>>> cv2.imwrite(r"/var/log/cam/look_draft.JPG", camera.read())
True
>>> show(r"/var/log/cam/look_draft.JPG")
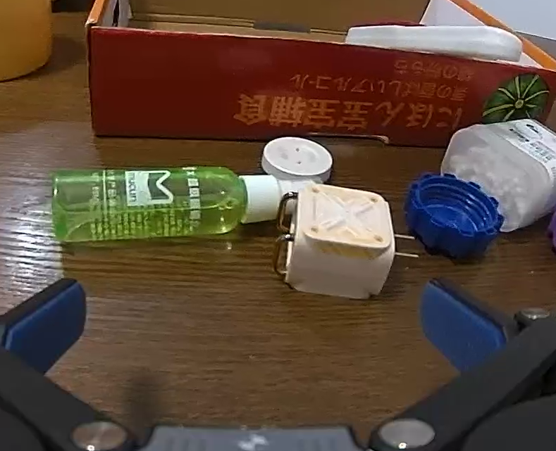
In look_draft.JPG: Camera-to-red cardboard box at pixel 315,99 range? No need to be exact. About 31 centimeters
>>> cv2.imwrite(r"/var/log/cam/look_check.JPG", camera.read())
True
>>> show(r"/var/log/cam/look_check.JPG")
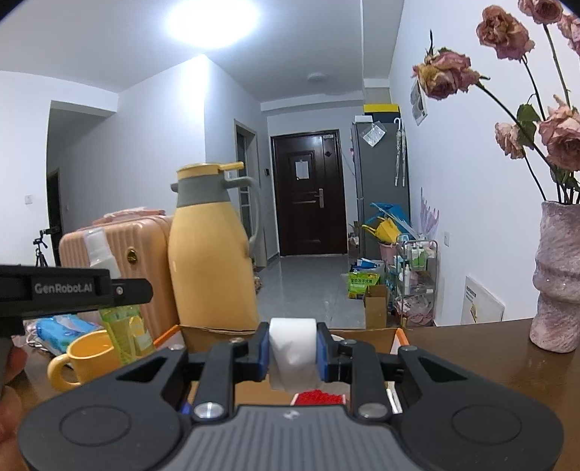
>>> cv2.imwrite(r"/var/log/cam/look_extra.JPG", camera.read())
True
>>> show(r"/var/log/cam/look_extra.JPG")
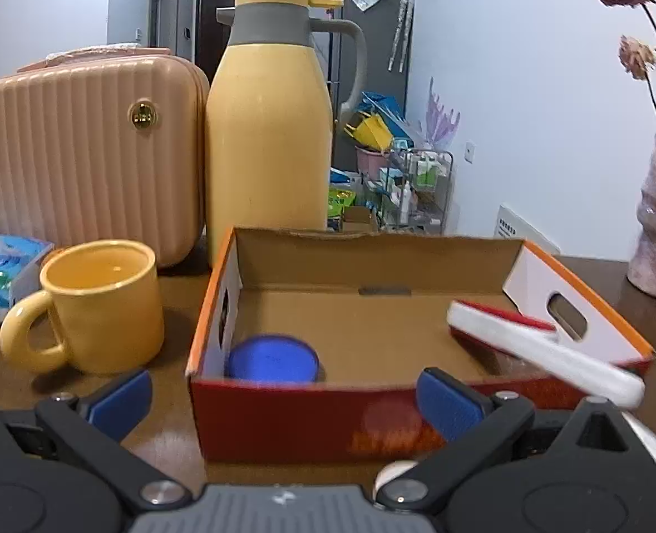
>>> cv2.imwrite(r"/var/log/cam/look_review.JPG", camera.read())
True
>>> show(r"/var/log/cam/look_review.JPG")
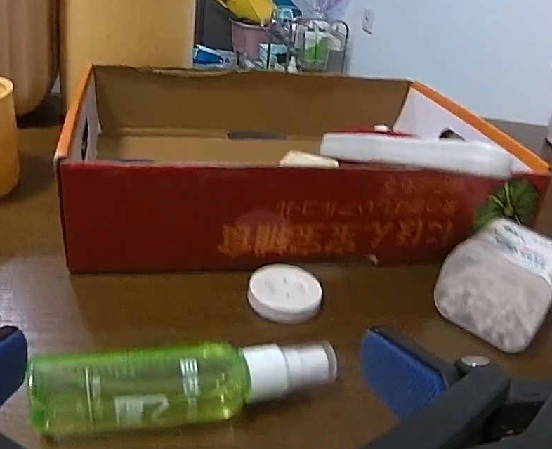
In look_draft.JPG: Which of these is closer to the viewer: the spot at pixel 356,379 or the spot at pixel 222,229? The spot at pixel 356,379
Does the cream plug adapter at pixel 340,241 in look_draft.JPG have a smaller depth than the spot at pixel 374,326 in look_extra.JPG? Yep
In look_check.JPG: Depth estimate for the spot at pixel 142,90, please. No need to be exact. About 270 centimeters
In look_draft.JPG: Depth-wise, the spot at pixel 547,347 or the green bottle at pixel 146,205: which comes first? The spot at pixel 547,347
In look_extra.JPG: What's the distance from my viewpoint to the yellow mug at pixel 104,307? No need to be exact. About 26 centimeters
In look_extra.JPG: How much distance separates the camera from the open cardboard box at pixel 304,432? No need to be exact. About 21 centimeters
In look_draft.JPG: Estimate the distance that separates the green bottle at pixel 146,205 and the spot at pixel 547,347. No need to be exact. About 17 centimeters
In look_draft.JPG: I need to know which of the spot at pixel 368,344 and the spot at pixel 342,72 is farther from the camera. The spot at pixel 342,72
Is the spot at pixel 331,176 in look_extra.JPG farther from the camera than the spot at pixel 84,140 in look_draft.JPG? Yep
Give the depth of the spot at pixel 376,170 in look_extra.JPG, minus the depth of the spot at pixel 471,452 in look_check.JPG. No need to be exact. 239 centimeters
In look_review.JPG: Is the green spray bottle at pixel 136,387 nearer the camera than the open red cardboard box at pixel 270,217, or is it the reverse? The green spray bottle
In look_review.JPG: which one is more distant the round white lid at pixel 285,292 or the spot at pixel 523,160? The spot at pixel 523,160
